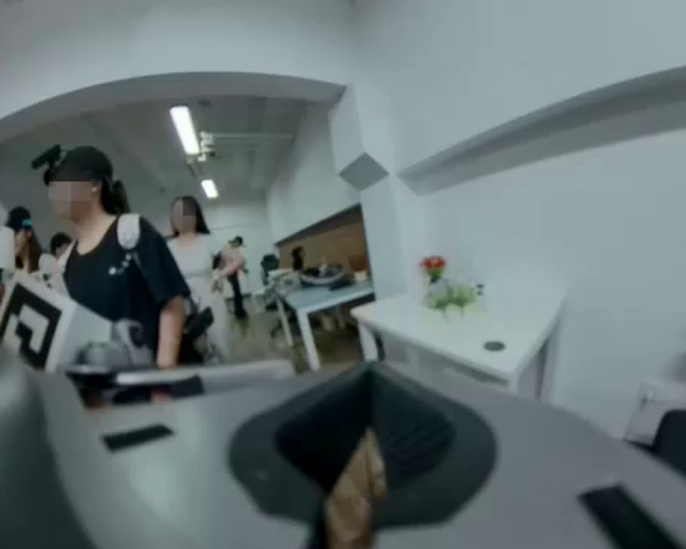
Operator: Can you measure pixel (289, 130) to the flowers @ (450, 295) in meters? A rough figure will do. Tell me briefly.
Robot: Roughly 3.8m.
Operator: what is distance between pixel (251, 349) and pixel (424, 247)
Measure in meters. A rough figure will do. Tell me briefly.
Robot: Roughly 2.4m in a straight line.
Operator: I need to know which is nearer the camera, pixel (341, 194) or pixel (317, 81). Tell me briefly.
Robot: Closer: pixel (317, 81)
Operator: Which sits closer to the camera, pixel (298, 109) or the flowers @ (450, 295), in this frame? Tell me briefly.
Robot: The flowers @ (450, 295) is closer.
Operator: Nearer to camera: pixel (251, 349), or pixel (424, 247)? Tell me briefly.
Robot: Pixel (424, 247) is closest.
Operator: For this image, determine the depth of pixel (289, 130). Measure in meters. A rough figure will do. Tell me briefly.
Robot: Roughly 3.3m.
Operator: How far do you reckon pixel (409, 266) is from pixel (298, 109) in meters? A rough figure will do. Tell me briefly.
Robot: Around 3.0m.
